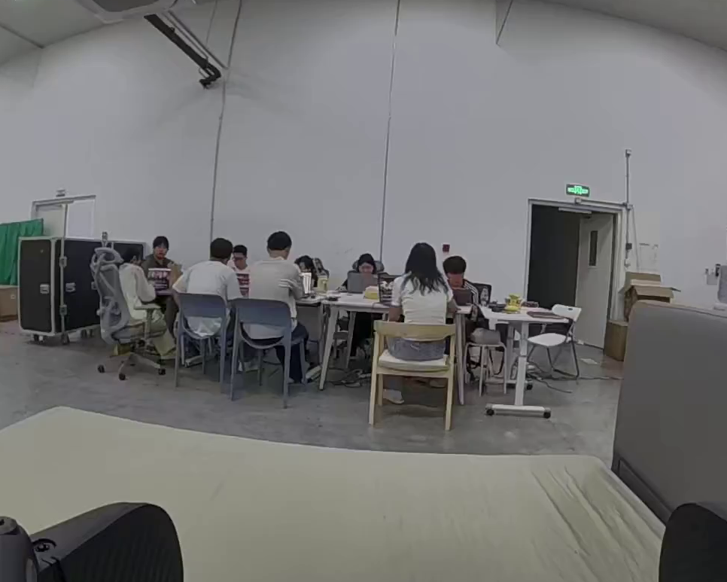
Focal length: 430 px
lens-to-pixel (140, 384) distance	3.43 m
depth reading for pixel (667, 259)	5.56 m
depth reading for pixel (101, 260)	3.45 m
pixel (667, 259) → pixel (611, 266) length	1.00 m
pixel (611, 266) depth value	5.82 m
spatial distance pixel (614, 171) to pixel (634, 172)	0.37 m
